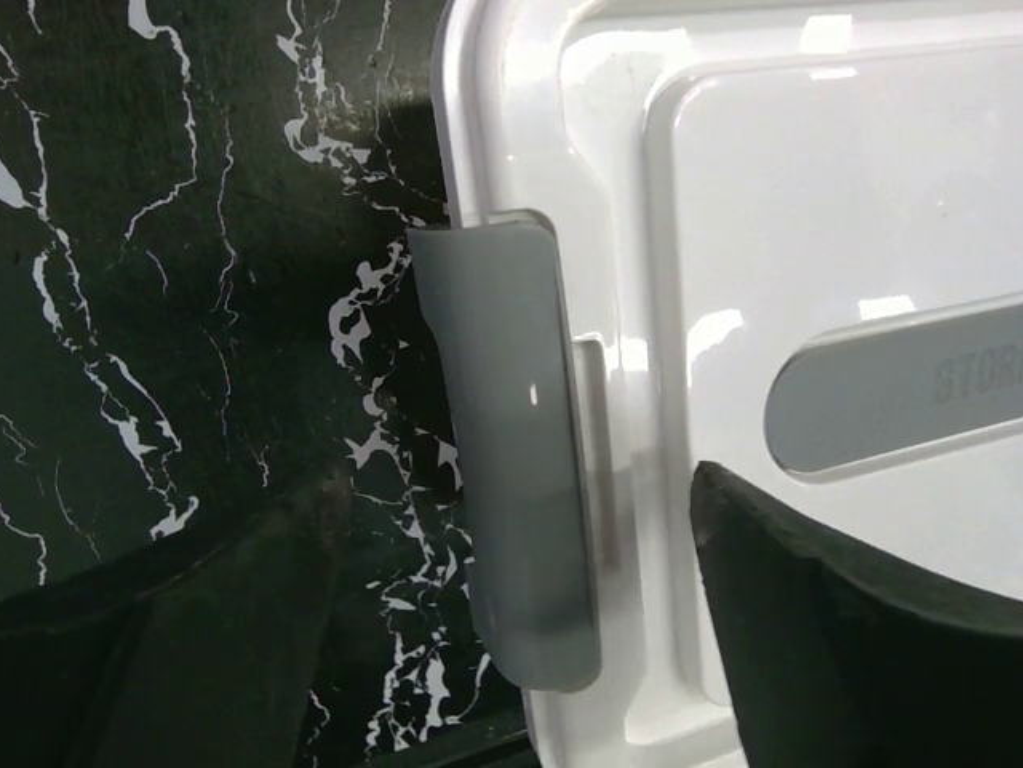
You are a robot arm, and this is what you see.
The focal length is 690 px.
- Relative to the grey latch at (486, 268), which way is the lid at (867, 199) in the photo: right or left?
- right
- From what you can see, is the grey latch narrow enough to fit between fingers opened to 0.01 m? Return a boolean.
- false
